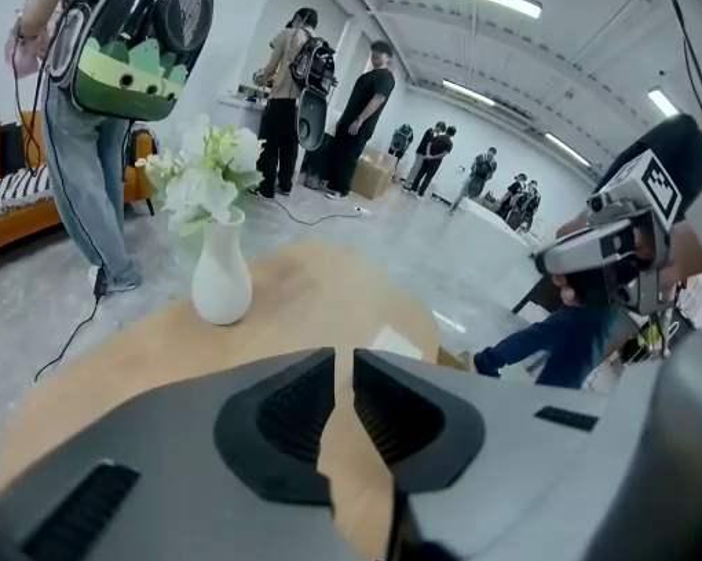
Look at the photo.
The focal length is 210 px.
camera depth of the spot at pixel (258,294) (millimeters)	415
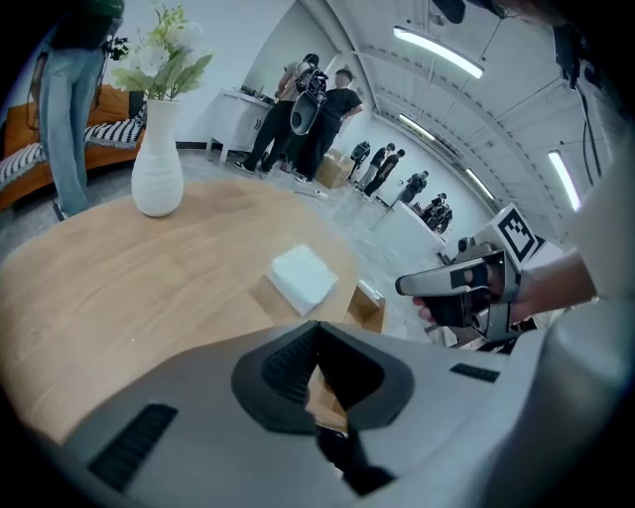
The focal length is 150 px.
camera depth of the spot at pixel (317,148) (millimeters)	1966
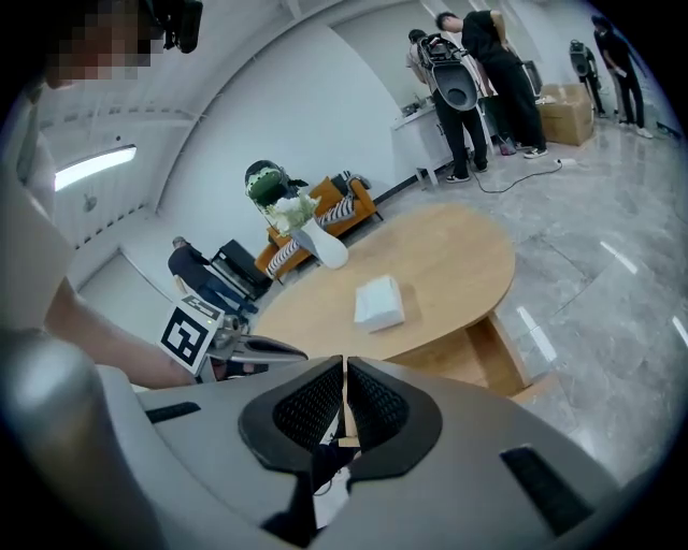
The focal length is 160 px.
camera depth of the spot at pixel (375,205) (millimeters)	2193
